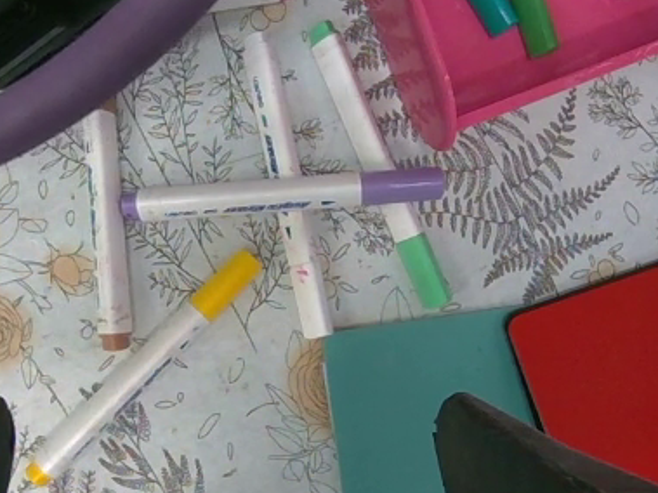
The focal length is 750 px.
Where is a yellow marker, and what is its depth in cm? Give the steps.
Position in the image: (125, 381)
Edges: (27, 479), (253, 257)
Size in the image = sqrt((253 - 27)^2 + (479 - 257)^2) = 317 px
True size: about 12.2 cm
Depth = focal length * true size / size in the image = 750 * 12.2 / 317 = 28.9 cm
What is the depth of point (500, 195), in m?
0.32
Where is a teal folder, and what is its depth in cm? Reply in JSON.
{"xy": [396, 367], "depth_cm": 30.8}
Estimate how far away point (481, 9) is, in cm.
29.5
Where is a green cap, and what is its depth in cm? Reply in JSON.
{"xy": [540, 37], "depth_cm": 29.5}
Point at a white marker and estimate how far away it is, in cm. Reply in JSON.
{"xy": [273, 120], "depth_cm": 29.5}
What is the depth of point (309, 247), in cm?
29.7
